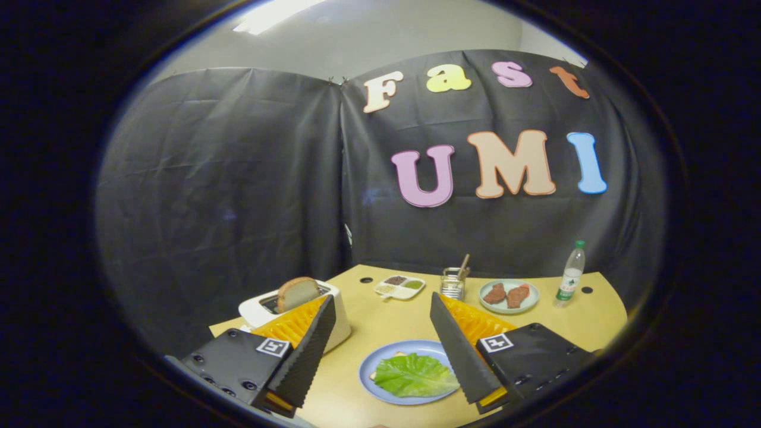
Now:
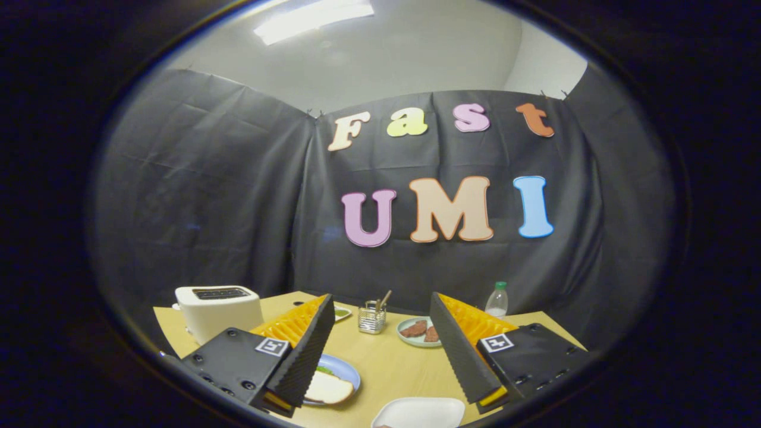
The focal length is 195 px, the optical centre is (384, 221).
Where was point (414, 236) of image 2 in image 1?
[479, 192]
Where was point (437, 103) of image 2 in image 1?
[473, 60]
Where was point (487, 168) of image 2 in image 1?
[541, 123]
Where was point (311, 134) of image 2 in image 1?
[340, 100]
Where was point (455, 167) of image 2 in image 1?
[509, 120]
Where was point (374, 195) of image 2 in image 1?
[429, 151]
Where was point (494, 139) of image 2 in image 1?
[540, 95]
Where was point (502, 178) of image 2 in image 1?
[556, 132]
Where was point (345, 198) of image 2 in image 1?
[395, 158]
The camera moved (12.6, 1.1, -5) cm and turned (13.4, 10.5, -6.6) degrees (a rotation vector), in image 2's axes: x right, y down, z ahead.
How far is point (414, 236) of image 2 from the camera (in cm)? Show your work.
In image 1: (479, 192)
Lens distortion: too large to triangulate
Estimated depth ≈ 84.9 cm
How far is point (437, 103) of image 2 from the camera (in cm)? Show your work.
In image 1: (473, 60)
Lens distortion: too large to triangulate
Estimated depth ≈ 92.6 cm
